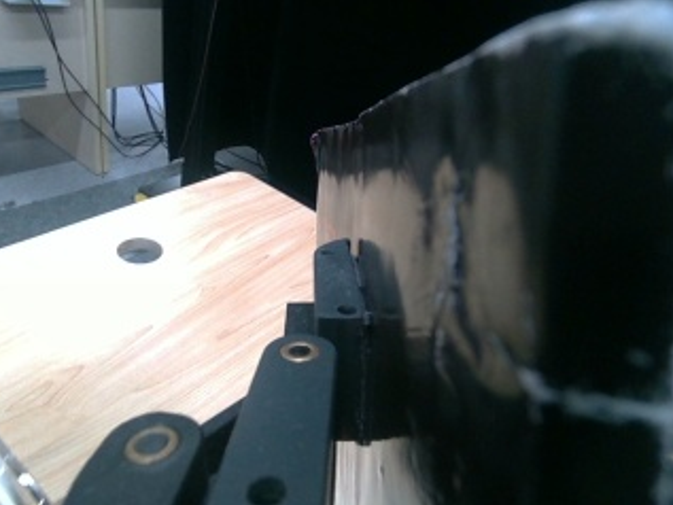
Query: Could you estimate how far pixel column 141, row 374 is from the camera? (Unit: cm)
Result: It's roughly 38.4 cm from the lens.
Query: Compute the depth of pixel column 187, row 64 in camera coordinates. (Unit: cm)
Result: Pixel column 187, row 64 sits about 141.7 cm away.
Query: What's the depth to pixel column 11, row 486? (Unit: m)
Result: Its depth is about 0.175 m.
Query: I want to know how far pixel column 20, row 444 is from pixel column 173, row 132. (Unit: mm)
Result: Around 1360 mm.
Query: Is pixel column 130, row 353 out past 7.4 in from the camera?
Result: yes
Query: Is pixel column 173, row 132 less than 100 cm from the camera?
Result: no
